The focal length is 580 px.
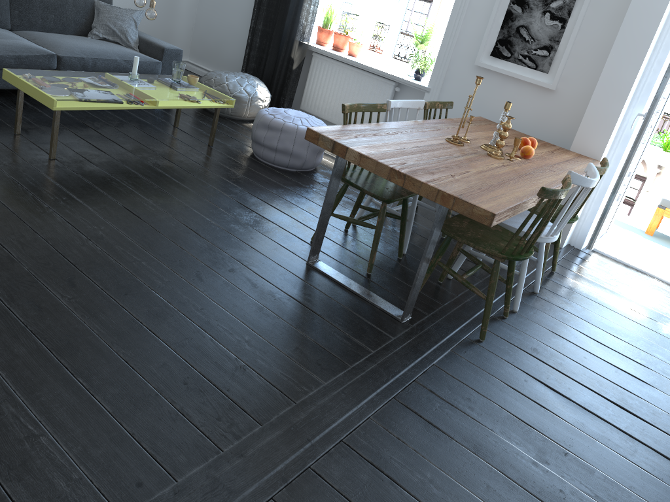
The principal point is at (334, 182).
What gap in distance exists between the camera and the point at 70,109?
10.9 ft

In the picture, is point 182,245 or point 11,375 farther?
point 182,245

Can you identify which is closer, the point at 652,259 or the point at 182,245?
the point at 182,245

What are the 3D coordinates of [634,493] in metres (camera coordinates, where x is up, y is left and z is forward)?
(-1.12, -1.08, 2.07)

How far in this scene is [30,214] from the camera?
2782 mm

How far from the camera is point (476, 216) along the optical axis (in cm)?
236

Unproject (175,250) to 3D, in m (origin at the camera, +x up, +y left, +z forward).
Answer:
(-0.33, 0.78, 2.82)

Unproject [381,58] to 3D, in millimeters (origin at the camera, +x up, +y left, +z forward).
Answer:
(1256, -474, 5836)

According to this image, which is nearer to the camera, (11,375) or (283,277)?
(11,375)

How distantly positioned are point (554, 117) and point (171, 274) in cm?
320

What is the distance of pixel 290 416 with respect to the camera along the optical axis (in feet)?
6.48

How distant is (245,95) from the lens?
5214mm

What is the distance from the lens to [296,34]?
5.69m

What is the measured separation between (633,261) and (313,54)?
341cm

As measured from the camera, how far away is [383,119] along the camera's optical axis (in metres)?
5.38

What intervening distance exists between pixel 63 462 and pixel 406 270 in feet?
6.82

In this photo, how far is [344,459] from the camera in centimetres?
186

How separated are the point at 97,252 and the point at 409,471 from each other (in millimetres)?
1641

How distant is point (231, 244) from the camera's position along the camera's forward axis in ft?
9.93

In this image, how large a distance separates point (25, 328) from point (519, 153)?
112 inches

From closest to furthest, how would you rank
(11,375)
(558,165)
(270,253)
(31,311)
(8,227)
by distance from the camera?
(11,375)
(31,311)
(8,227)
(270,253)
(558,165)

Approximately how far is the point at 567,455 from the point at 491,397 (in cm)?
34

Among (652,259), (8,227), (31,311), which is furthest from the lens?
(652,259)
